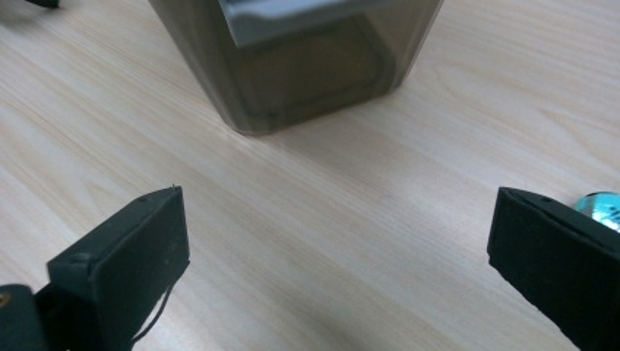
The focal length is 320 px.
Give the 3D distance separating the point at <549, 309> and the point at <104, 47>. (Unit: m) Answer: 0.298
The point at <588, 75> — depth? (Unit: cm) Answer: 20.9
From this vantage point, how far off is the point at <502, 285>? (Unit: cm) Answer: 15.2
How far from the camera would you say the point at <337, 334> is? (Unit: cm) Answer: 14.5
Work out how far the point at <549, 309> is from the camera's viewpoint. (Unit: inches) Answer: 2.8
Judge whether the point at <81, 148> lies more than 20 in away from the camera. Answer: no
